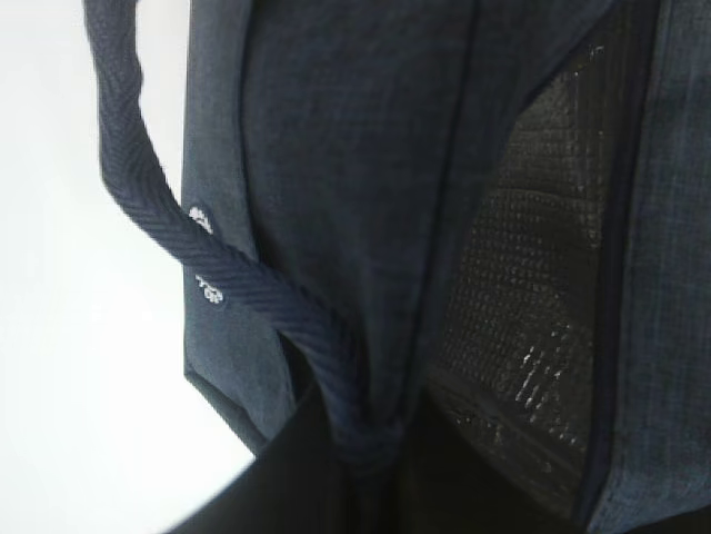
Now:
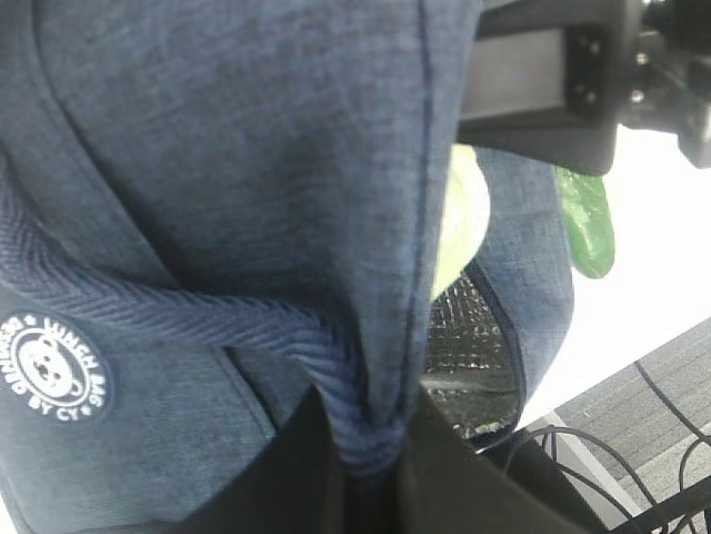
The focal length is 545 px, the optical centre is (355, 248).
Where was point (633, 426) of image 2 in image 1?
out of view
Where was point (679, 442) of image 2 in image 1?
out of view
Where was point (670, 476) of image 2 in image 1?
out of view
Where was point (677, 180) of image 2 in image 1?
out of view
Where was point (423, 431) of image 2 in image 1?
on the gripper
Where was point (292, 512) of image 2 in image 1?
on the gripper
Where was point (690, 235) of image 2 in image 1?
out of view
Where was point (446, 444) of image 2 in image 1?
on the gripper
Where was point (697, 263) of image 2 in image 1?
out of view
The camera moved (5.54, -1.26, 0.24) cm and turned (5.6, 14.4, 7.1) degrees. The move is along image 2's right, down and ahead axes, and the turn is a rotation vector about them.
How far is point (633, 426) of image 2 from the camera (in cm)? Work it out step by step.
Same point in image 1: out of view, so can't triangulate
Estimated depth ≈ 128.7 cm
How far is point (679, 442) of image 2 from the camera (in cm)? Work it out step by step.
Same point in image 1: out of view, so can't triangulate
Estimated depth ≈ 132.3 cm
